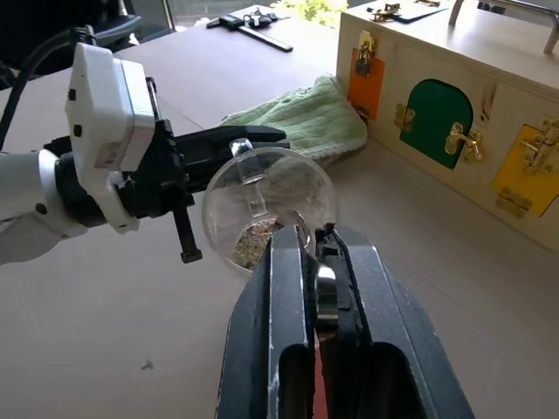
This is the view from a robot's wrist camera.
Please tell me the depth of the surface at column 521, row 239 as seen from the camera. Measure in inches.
Roughly 11.9 inches
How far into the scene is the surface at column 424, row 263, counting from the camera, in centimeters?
Roughly 29.5 centimeters
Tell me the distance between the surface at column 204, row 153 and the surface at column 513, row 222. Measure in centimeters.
Roughly 26.5 centimeters
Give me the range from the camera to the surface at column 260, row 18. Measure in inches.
Roughly 25.7 inches
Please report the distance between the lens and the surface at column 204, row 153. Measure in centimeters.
Roughly 22.0 centimeters
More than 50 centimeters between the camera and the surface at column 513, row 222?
No
